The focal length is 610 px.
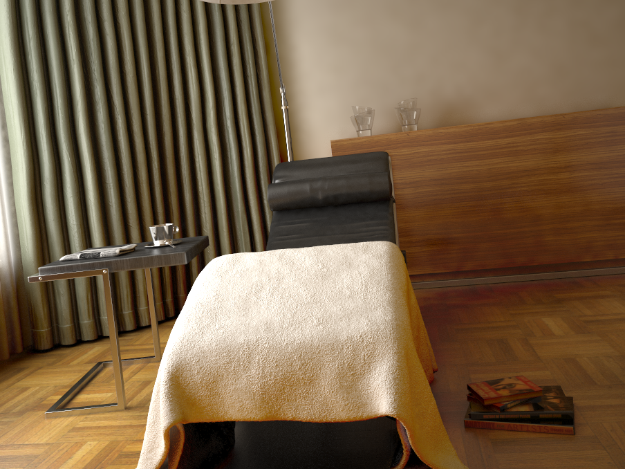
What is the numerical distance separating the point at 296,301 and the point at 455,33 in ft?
8.89

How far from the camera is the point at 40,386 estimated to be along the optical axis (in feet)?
8.22

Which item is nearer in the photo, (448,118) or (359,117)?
(359,117)

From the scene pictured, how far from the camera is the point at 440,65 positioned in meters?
3.76

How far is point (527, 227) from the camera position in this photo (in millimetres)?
3392

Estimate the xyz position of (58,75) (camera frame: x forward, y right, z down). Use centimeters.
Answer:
(295, -126, -79)

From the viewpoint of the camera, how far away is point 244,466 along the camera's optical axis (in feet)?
5.44

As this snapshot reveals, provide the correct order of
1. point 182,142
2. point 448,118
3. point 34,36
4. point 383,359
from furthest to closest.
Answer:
point 448,118, point 182,142, point 34,36, point 383,359

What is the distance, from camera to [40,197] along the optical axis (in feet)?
9.88

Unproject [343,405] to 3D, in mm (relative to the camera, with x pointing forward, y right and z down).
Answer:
(1429, 70, 387)

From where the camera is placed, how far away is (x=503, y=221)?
3.40 metres

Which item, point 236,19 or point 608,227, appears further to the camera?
point 236,19

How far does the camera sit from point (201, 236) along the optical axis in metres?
2.57

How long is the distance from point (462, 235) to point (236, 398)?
225 centimetres

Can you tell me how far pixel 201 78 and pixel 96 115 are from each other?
69 centimetres

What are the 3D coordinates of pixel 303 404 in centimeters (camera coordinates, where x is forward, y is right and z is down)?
(145, -2, 39)

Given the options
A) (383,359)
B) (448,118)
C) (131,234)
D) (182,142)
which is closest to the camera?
(383,359)

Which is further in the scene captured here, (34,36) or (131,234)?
(131,234)

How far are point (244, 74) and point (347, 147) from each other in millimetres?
800

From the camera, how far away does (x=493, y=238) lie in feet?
11.2

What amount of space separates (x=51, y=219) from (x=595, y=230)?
284 cm

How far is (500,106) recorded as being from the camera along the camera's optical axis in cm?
375

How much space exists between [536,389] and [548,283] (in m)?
1.71
